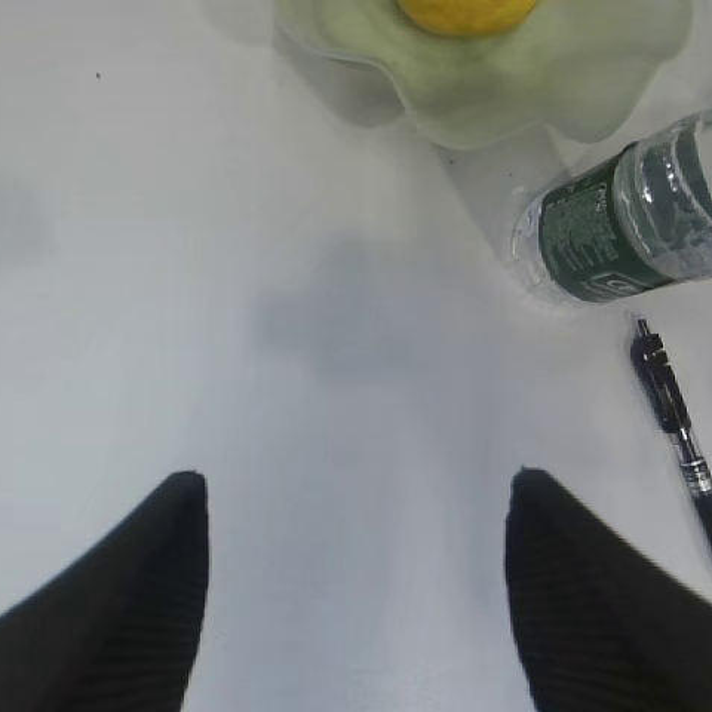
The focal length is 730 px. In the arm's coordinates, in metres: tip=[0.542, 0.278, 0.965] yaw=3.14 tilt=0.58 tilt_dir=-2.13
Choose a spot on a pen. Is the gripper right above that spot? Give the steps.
Pen: at (650, 359)
Where the gripper would land: (200, 460)
Error right in the image ≈ 0.221 m
Error up in the image ≈ 0.048 m
Image right, in the arm's axes = (cos(yaw), sin(yaw)) = (cos(3.14), sin(3.14)) = (-1.000, 0.002)
Image up, in the arm's axes = (-sin(yaw), cos(yaw)) = (-0.002, -1.000)
Move = error right * image right + error up * image up = 0.221 * (-1.000, 0.002) + 0.048 * (-0.002, -1.000) = (-0.221, -0.048) m
Target = tip + move = (0.542, 0.278) + (-0.221, -0.048) = (0.321, 0.230) m
Distance to move = sqrt((-0.221)^2 + (-0.048)^2) = 0.226 m
Lined up (within 0.02 m)? 0.226 >= 0.02, so no
